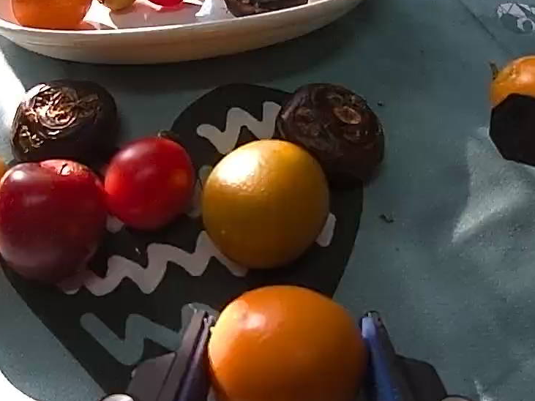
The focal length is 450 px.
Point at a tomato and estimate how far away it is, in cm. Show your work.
Pixel: (150, 183)
Edge pixels: (139, 139), (160, 229)
Span in the image = √((160 − 139)² + (229 − 139)²) = 92 px
Real span ≈ 3.1 cm
Distance = focal length × real span / span in the image = 450 × 3.1 / 92 = 15.2 cm
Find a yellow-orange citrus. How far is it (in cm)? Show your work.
Pixel: (265, 203)
Edge pixels: (217, 247), (315, 158)
Span in the image = √((315 − 217)² + (247 − 158)²) = 132 px
Real span ≈ 4.0 cm
Distance = focal length × real span / span in the image = 450 × 4.0 / 132 = 13.6 cm
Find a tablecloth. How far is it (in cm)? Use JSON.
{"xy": [505, 256], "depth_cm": 15.2}
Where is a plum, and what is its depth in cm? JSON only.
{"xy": [49, 219], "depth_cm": 12.0}
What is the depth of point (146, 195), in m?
0.14
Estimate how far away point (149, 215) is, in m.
0.14
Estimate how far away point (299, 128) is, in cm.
15.6
